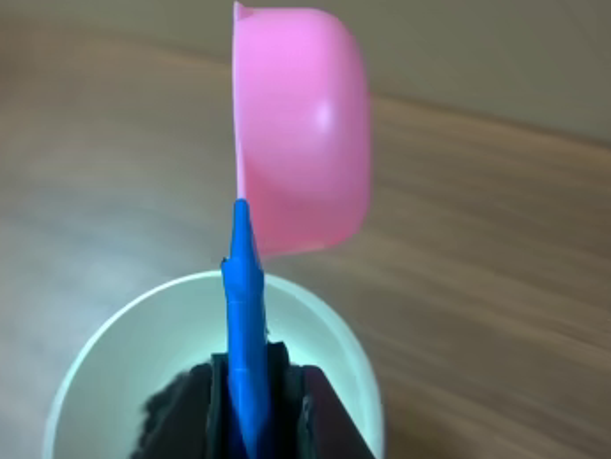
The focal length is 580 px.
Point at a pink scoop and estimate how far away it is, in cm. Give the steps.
Location: (300, 98)
Opposite edges: (236, 131), (369, 126)
Apparent size = sqrt((369 - 236)^2 + (131 - 126)^2) = 133 px
Physical size: about 3.2 cm
Distance = focal length * physical size / apparent size = 580 * 3.2 / 133 = 14.0 cm
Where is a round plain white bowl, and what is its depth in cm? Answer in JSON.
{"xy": [158, 337], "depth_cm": 34.7}
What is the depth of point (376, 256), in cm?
42.9
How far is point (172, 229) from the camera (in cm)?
48.3
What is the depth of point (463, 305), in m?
0.393
